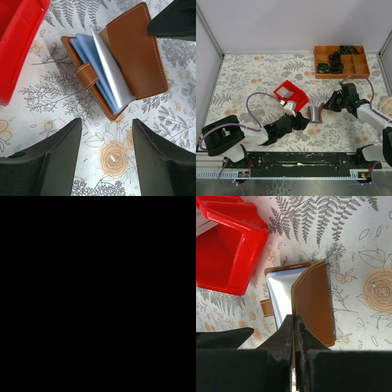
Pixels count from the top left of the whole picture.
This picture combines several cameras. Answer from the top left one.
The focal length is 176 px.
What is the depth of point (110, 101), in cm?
18.9
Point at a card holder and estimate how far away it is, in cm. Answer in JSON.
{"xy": [140, 53], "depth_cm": 19.8}
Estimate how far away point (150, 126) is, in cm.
26.0
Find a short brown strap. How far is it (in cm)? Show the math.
Location: (86, 76)
Opposite edges: (80, 65), (92, 85)
Size in pixels = sqrt((92 - 80)**2 + (85 - 65)**2) = 23 px
True size ~ 2.3 cm
Distance from the camera = focal length * true size / size in pixels = 176 * 2.3 / 23 = 17.6 cm
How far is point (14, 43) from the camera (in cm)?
14.4
